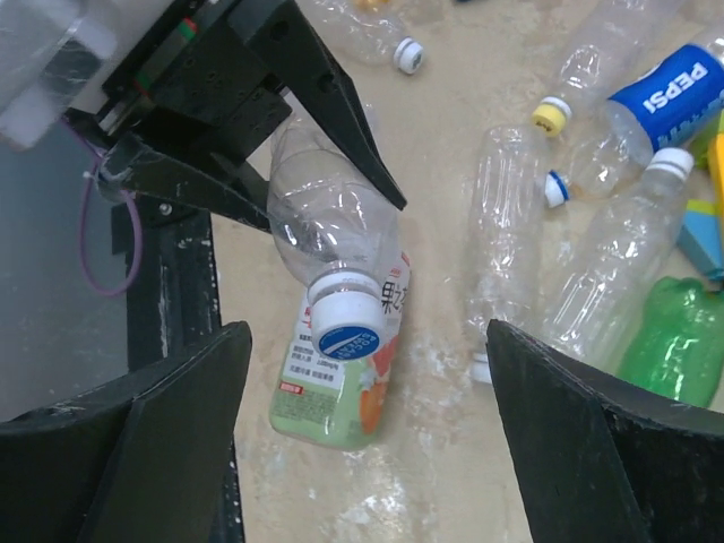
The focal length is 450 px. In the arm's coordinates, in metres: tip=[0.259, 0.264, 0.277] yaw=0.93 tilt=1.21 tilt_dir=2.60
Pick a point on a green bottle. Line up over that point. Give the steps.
Green bottle: pixel (674, 355)
Spot straight below the gripper: (385, 346)
Error right in the image ≈ 0.165 m
Error up in the image ≈ 0.016 m (as if seen from straight overhead; perspective puts the point's pixel below the landing spot)
Image right, in the arm's axes = (cos(yaw), sin(yaw)) = (cos(0.93), sin(0.93)) = (0.598, 0.802)
Image up, in the arm's axes = (-sin(yaw), cos(yaw)) = (-0.802, 0.598)
Move = error right × image right + error up × image up = 0.165 × (0.598, 0.802) + 0.016 × (-0.802, 0.598) = (0.086, 0.142) m
Goal = tip + move = (0.259, 0.264) + (0.086, 0.142) = (0.345, 0.406) m
Distance to move = √(0.086² + 0.142²) = 0.166 m
Lined up before moving (within 0.02 m)? 0.166 ≥ 0.02, so no
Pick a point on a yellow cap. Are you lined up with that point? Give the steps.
Yellow cap: pixel (549, 118)
Spot straight below the gripper: (385, 346)
Error right in the image ≈ 0.109 m
Error up in the image ≈ 0.226 m
Image right, in the arm's axes = (cos(yaw), sin(yaw)) = (cos(0.93), sin(0.93)) = (0.598, 0.802)
Image up, in the arm's axes = (-sin(yaw), cos(yaw)) = (-0.802, 0.598)
Move = error right × image right + error up × image up = 0.109 × (0.598, 0.802) + 0.226 × (-0.802, 0.598) = (-0.116, 0.223) m
Goal = tip + move = (0.259, 0.264) + (-0.116, 0.223) = (0.143, 0.487) m
Distance to move = √((-0.116)² + 0.223²) = 0.251 m
Lined up (within 0.02 m)? 0.251 ≥ 0.02, so no
